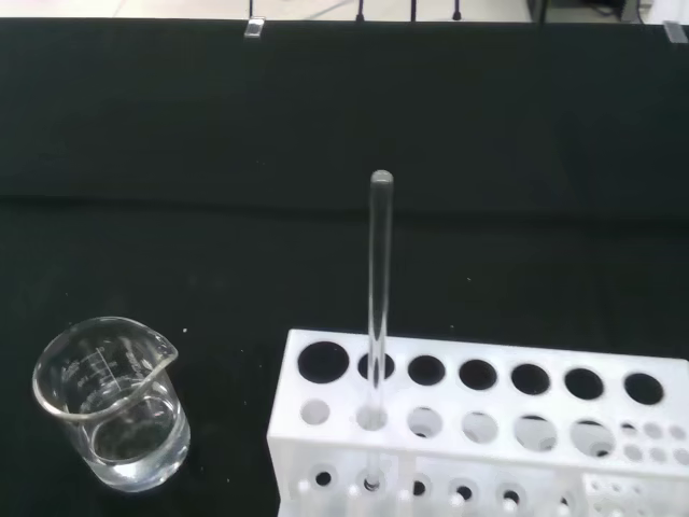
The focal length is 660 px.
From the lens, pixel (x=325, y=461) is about 0.42 m away.
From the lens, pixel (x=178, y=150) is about 0.65 m away.
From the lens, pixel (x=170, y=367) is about 0.48 m away.
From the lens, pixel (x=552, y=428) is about 0.35 m away.
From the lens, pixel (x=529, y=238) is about 0.56 m away.
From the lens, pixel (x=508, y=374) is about 0.37 m away.
